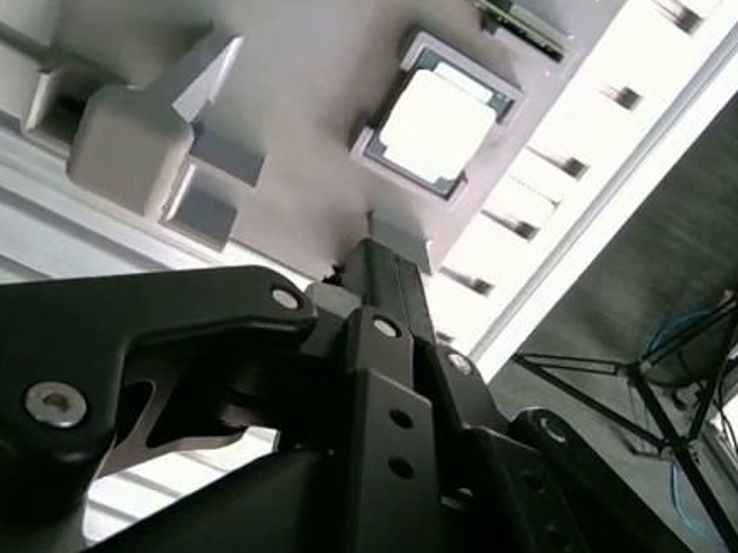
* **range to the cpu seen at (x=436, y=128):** 12.4 in
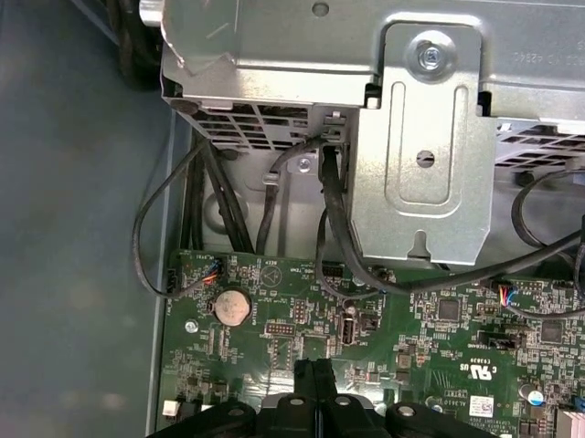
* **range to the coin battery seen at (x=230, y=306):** 8.0 in
